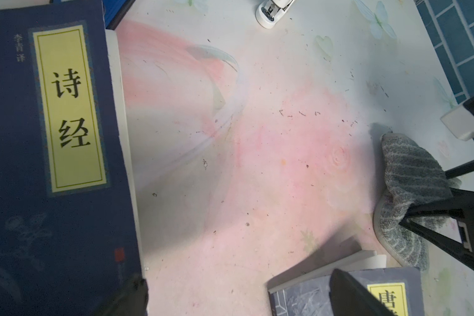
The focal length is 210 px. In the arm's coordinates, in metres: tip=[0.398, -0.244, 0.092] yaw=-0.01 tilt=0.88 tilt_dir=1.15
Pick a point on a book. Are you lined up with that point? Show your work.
Book: at (41, 239)
Going straight down, the gripper lands at: (194, 256)
Gap right in the picture ~ -0.091 m
Gap up in the picture ~ 0.014 m
Picture right, in the arm's axes = (cos(yaw), sin(yaw)) = (cos(-0.01), sin(-0.01)) = (1.000, -0.010)
Picture up, in the arm's axes = (-sin(yaw), cos(yaw)) = (0.010, 1.000)
Move = gap right * picture right + gap up * picture up = -0.091 * (1.000, -0.010) + 0.014 * (0.010, 1.000) = (-0.091, 0.015) m
Target = tip + move = (0.398, -0.244) + (-0.091, 0.015) = (0.307, -0.229) m
Length of the move = sqrt((-0.091)**2 + 0.015**2) = 0.092 m
Lined up (within 0.02 m)? 0.092 >= 0.02, so no
